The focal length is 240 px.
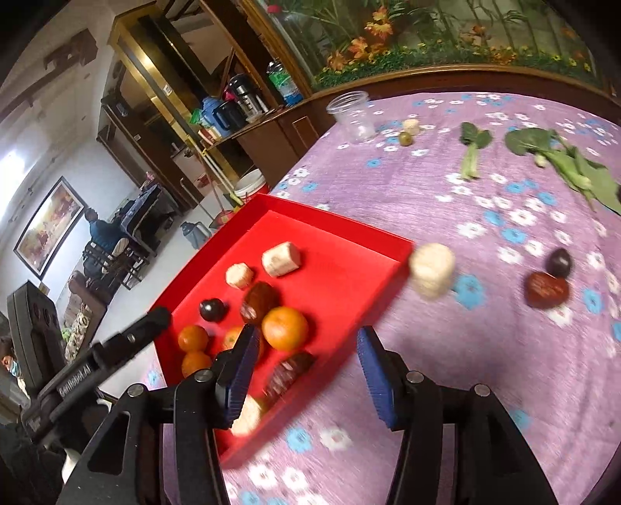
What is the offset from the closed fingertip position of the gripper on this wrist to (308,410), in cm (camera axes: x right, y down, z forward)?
(0.0, 7.0, 2.7)

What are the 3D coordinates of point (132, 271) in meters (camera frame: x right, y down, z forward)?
(-2.635, 0.048, 2.915)

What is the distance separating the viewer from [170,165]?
3012 mm

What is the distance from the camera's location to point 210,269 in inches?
12.41

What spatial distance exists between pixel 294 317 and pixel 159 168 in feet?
12.36

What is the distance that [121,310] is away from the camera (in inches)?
103.28

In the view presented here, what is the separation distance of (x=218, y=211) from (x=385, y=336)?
2745 mm

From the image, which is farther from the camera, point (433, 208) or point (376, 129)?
point (376, 129)

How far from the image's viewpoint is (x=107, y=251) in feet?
7.94

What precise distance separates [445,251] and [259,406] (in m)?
0.17

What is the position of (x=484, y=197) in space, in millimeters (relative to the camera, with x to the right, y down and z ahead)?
(183, -73, 188)

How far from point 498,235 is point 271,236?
0.26 meters

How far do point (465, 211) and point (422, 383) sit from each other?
0.636 ft

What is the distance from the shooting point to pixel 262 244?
0.979 ft

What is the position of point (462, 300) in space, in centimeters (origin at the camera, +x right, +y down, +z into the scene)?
(11.7, 2.4, 15.1)

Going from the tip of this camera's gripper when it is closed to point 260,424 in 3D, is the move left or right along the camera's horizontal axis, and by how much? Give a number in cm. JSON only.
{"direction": "left", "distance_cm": 3.2}

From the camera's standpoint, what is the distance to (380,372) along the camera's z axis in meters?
0.08

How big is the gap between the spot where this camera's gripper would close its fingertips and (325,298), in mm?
83

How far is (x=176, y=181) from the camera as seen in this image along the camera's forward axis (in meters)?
3.11

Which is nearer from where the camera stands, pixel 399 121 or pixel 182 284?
pixel 182 284

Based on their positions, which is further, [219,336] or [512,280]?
[219,336]

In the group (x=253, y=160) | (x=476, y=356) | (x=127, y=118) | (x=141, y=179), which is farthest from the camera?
(x=141, y=179)

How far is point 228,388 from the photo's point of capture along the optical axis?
0.233ft

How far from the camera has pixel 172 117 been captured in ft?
5.27

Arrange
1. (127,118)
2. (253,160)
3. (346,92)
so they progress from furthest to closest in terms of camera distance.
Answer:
(127,118), (253,160), (346,92)

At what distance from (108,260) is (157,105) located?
7.323 ft

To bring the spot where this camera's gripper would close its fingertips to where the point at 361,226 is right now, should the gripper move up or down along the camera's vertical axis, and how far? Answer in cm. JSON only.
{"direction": "up", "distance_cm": 7.2}
